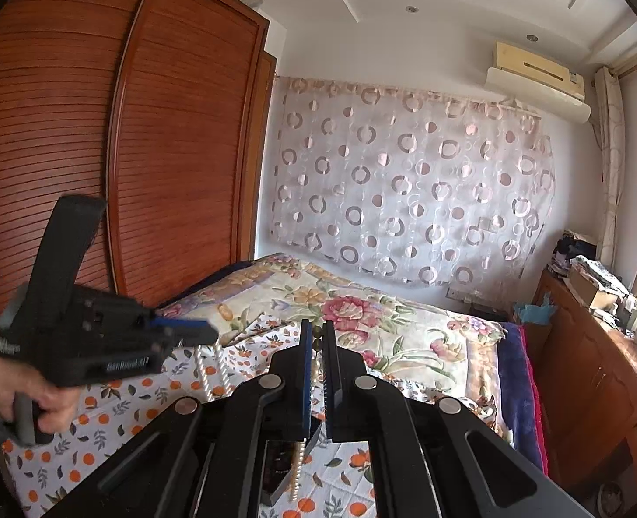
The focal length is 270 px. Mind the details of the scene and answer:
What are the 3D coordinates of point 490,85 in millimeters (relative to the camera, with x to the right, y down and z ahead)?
(1243, -1258, 1345)

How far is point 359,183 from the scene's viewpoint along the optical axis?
6.558 feet

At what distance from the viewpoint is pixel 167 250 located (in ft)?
3.266

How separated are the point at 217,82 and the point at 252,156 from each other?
1.152 metres

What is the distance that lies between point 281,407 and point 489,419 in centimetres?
87.3

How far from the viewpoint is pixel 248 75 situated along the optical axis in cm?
109.0

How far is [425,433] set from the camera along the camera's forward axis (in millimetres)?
64

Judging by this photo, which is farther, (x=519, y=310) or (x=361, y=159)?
(x=361, y=159)

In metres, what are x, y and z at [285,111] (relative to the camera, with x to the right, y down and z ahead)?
(-0.277, -1.259, 2.057)

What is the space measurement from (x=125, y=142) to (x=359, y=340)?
1.117 meters

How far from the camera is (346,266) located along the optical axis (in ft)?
7.292

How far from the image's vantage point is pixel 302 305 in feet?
3.905

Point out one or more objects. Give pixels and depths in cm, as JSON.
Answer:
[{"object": "wooden wardrobe", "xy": [121, 164], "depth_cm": 68.3}, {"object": "tray", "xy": [281, 466], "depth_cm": 25.5}]

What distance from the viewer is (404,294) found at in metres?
2.084

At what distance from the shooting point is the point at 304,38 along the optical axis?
183.0cm

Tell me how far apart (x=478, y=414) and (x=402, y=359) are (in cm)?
35.8

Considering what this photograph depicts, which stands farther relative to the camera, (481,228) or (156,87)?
(481,228)
